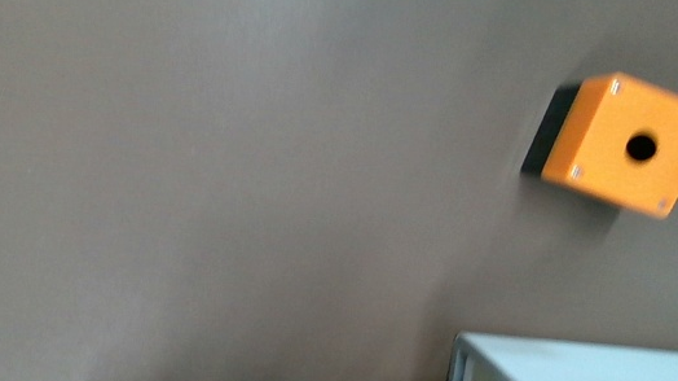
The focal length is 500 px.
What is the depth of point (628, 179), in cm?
33.2
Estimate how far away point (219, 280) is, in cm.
40.9
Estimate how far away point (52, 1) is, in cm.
36.5
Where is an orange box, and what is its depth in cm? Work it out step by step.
Position in the image: (612, 144)
Edge pixels: (594, 197), (636, 77)
Apparent size = sqrt((636 - 594)^2 + (197 - 77)^2) = 127 px
Real size ≈ 8.0 cm
Distance from the camera = focal length * real size / apparent size = 500 * 8.0 / 127 = 31.5 cm
